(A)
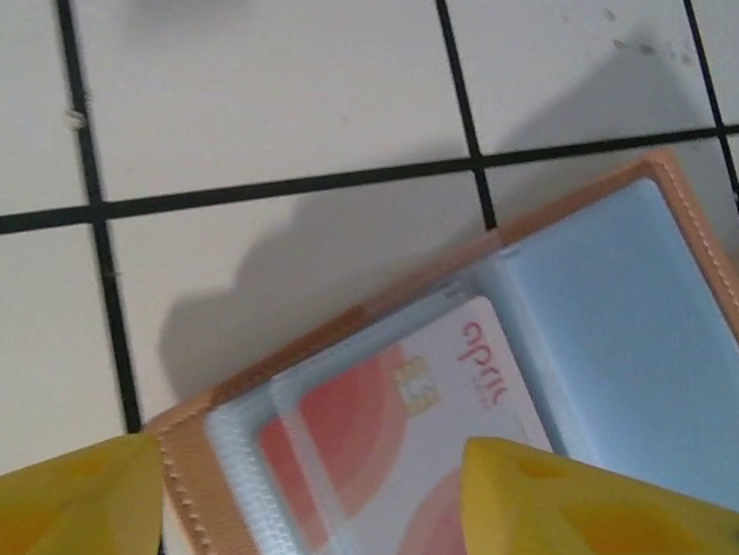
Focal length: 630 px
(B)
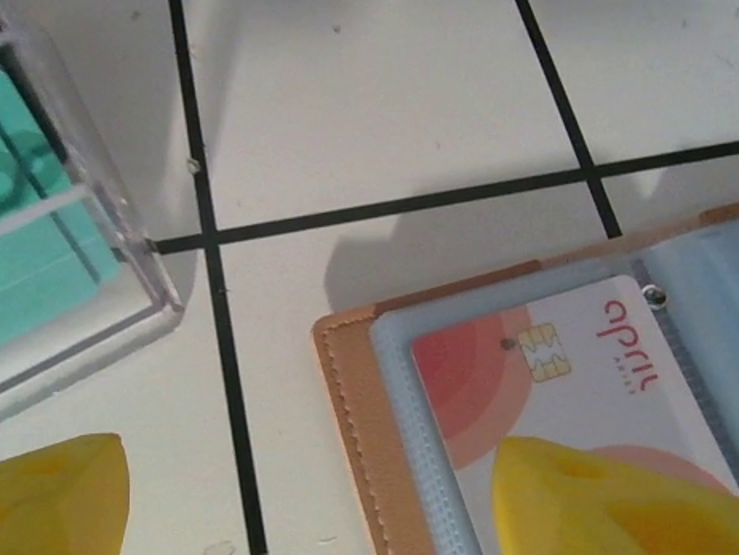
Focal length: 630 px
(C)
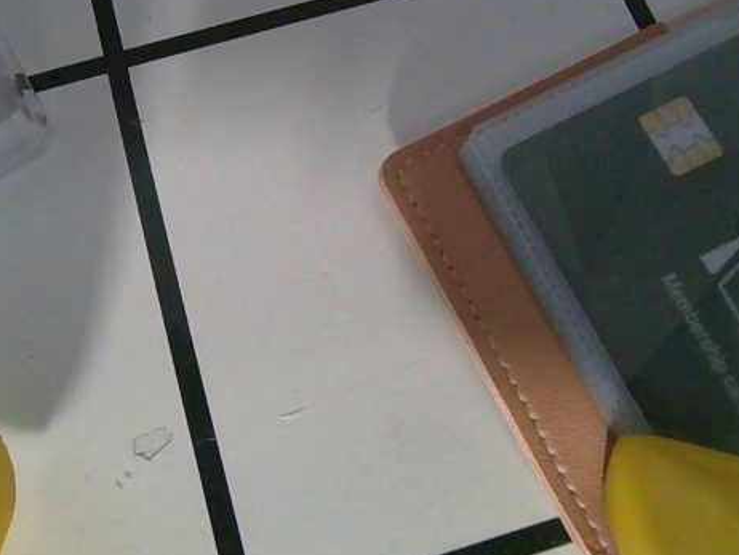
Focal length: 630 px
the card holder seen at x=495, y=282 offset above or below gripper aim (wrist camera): up by 20 mm
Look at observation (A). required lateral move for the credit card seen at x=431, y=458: right
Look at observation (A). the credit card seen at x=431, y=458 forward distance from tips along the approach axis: 36 mm
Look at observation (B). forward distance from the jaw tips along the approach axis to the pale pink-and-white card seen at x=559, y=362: 43 mm
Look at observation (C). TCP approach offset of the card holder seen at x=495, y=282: 21 mm
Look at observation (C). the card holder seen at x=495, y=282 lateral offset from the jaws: right by 30 mm
